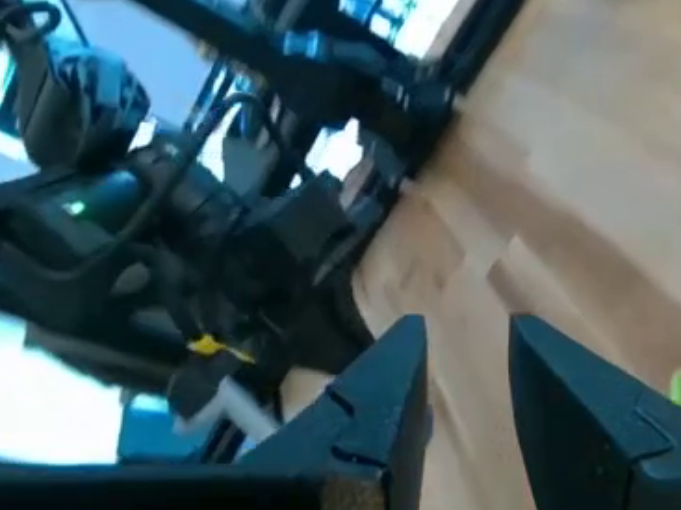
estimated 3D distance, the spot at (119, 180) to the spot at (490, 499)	12 inches
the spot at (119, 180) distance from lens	13 inches
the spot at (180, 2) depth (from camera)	22 inches
